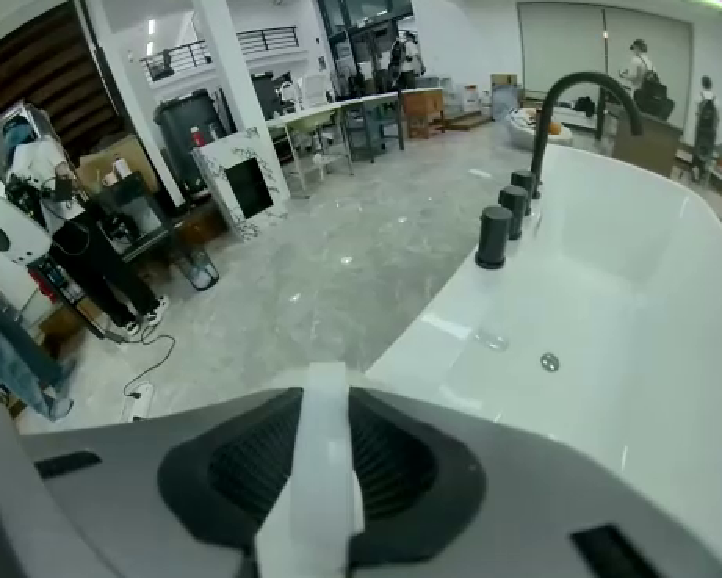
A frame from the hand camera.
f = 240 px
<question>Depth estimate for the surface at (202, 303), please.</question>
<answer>127.5 centimetres</answer>
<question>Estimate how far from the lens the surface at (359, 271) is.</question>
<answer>126.8 centimetres</answer>
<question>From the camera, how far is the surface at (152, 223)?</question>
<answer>163.3 centimetres</answer>
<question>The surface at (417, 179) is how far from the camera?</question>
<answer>207.6 centimetres</answer>
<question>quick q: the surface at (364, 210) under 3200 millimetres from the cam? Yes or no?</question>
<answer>yes</answer>
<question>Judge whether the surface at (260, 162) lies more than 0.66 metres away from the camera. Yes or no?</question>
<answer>yes</answer>
